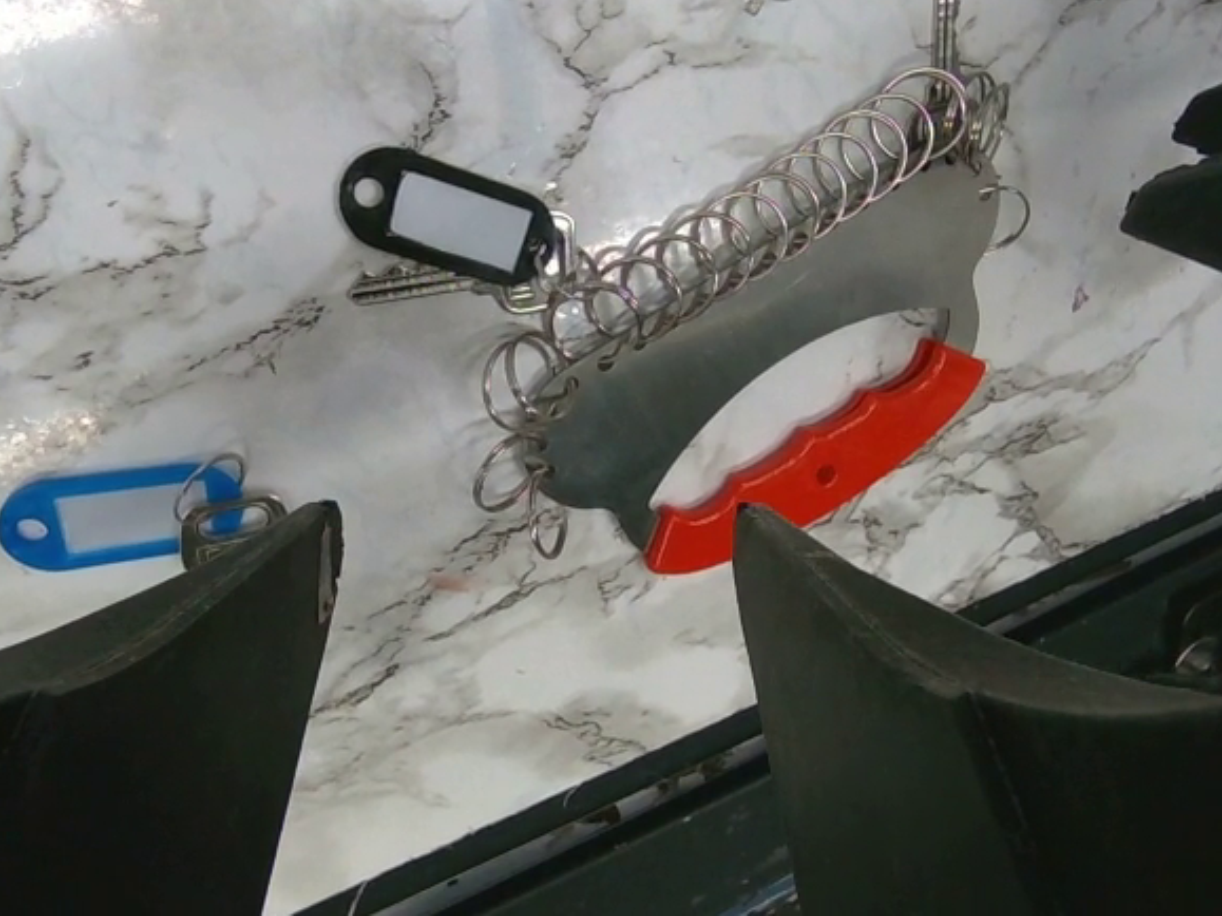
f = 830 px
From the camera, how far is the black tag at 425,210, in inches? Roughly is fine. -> 7
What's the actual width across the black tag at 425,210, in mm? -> 22
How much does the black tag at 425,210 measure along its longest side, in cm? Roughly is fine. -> 5
